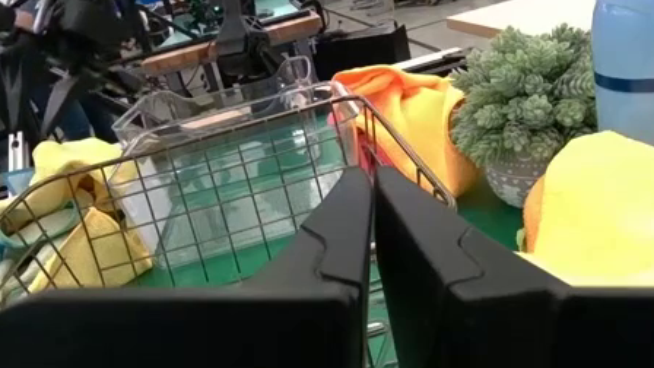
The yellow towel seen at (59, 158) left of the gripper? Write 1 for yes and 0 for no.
1
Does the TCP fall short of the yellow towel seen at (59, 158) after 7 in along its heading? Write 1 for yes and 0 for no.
1
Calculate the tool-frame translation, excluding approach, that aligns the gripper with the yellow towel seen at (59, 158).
left: 9.6 in; down: 5.0 in
